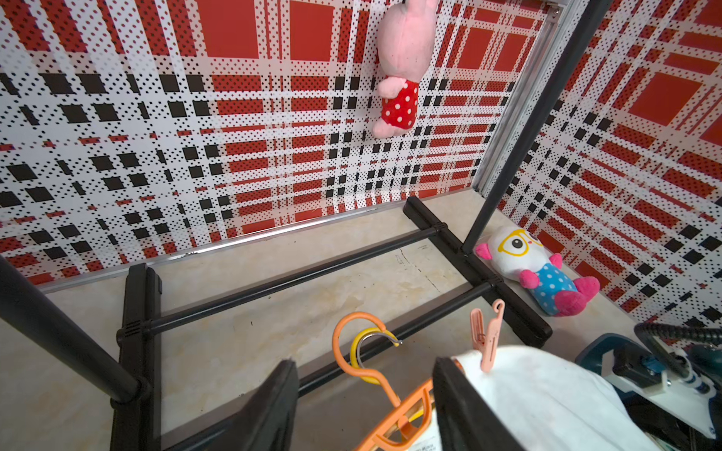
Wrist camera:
**Question:** What is the depth value of the point at (103, 101)?
**Answer:** 340 mm

**Question:** If you stretched a string from the point at (416, 201) straight to the point at (410, 416), how long would it be?
**Answer:** 473 mm

**Question:** In this picture, how far from the camera is the point at (427, 111)?
**Answer:** 609 mm

**Question:** Tell me how far into the scene the point at (416, 201) sits, measured from the camera.
**Answer:** 645 mm

**Question:** Of the point at (537, 133) and the point at (240, 143), which sits deeper in the scene?
**Answer:** The point at (240, 143)

**Question:** As seen in the photo, which lies farther from the camera: the point at (410, 416) or the point at (259, 390)?
**Answer:** The point at (410, 416)

